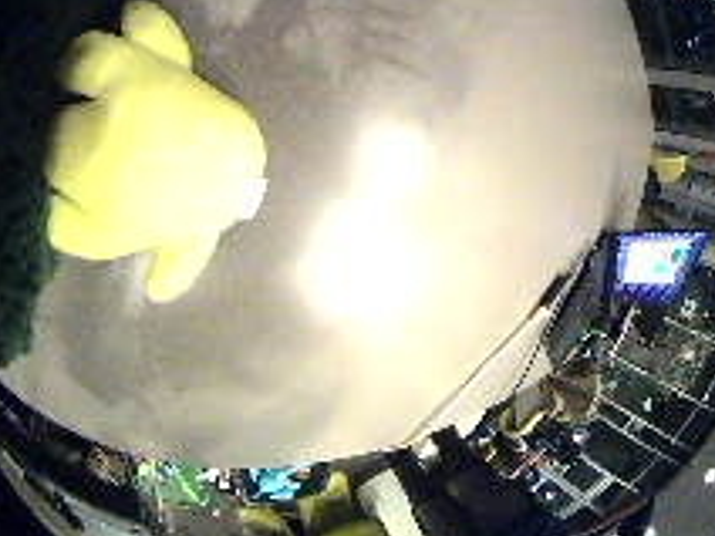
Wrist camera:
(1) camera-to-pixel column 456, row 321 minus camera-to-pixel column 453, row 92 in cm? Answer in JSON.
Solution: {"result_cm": 10.3}
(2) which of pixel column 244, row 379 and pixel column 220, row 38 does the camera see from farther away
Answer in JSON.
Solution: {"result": "pixel column 244, row 379"}
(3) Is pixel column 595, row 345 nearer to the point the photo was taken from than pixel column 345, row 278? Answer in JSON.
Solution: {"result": false}
